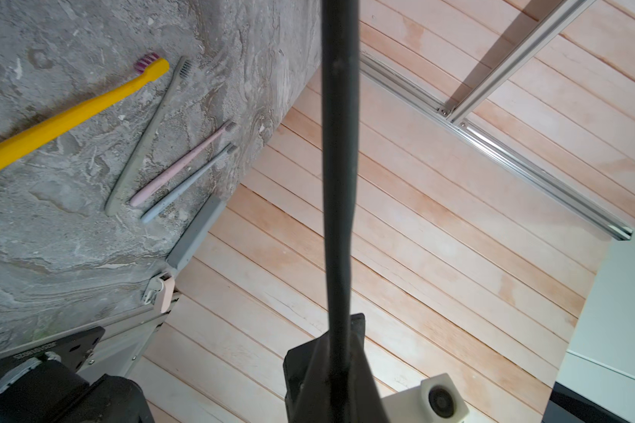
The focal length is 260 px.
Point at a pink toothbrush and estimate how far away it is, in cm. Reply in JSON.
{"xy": [229, 126], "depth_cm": 39.9}
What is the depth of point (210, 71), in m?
0.314
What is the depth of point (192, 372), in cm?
58.7
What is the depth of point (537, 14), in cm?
43.2
